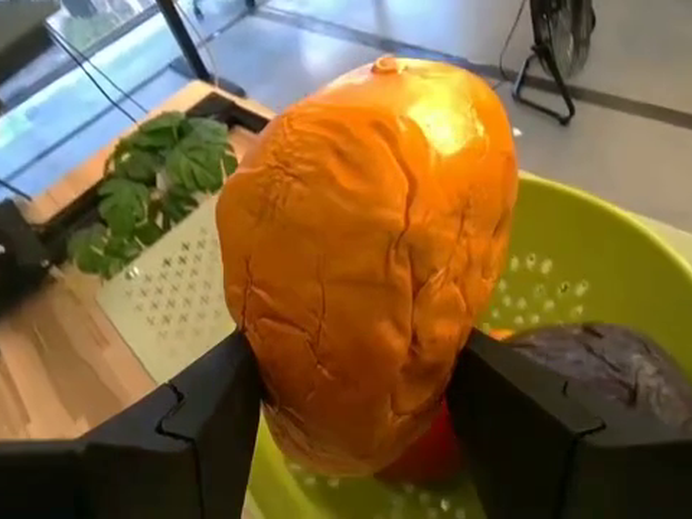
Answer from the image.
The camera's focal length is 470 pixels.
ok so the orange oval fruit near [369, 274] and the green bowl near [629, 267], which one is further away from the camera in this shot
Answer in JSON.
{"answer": "green bowl"}
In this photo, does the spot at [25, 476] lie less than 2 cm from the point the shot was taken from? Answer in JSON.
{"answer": false}
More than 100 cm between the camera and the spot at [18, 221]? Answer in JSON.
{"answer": false}
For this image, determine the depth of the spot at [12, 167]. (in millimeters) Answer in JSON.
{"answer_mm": 2513}
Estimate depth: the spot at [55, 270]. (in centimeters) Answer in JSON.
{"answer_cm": 55}
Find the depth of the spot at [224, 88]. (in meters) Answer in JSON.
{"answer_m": 2.48}
